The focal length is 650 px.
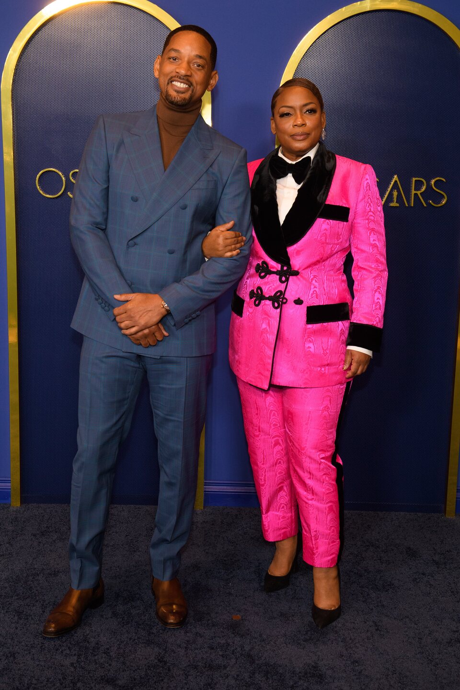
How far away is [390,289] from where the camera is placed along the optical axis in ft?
9.36

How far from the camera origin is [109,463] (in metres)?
2.10

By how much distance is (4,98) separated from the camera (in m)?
2.68

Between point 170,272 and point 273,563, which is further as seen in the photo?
point 273,563

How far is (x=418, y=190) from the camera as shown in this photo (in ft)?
9.09

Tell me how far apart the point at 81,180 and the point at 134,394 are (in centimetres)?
69

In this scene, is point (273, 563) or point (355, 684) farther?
point (273, 563)

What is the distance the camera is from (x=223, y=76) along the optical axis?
2.71 m

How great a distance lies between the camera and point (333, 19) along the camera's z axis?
265 cm

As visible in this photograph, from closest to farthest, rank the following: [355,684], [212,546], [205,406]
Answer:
[355,684] < [205,406] < [212,546]

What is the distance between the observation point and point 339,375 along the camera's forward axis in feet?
7.11

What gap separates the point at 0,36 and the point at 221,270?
1.53m

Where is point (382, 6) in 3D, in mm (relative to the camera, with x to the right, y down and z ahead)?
(616, -1367, 2643)

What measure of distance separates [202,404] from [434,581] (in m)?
1.11

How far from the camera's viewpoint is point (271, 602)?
227 cm

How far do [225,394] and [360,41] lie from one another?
1.59m

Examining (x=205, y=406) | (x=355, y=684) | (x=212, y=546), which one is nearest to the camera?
(x=355, y=684)

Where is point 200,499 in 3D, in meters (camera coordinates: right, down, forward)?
(-0.14, 0.71, 3.00)

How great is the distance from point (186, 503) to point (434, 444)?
1.34m

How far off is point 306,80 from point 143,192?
2.13 ft

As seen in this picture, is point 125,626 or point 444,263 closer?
point 125,626

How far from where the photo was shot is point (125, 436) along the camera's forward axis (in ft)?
7.04

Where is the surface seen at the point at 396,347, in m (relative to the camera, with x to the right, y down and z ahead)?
(0.74, 0.01, 2.90)
